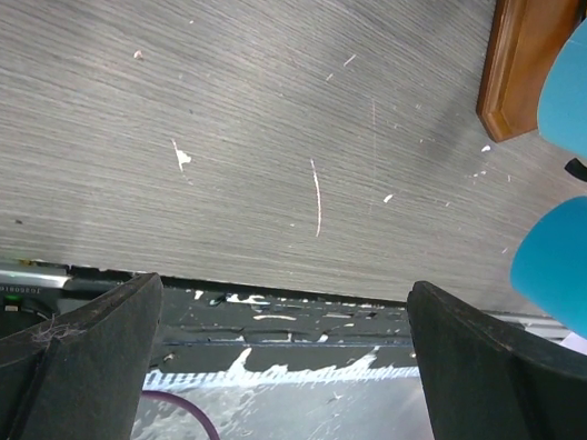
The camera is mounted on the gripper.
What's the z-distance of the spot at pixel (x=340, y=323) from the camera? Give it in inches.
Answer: Depth: 18.7 in.
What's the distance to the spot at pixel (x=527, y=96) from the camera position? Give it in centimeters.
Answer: Depth: 36.1 cm.
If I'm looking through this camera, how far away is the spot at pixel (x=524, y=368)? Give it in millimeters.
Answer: Looks like 77 mm.
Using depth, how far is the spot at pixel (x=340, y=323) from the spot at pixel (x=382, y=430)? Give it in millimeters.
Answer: 352 mm or so.
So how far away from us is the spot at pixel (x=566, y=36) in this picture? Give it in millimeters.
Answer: Somewhere near 338 mm.
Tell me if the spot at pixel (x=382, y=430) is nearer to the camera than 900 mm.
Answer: Yes
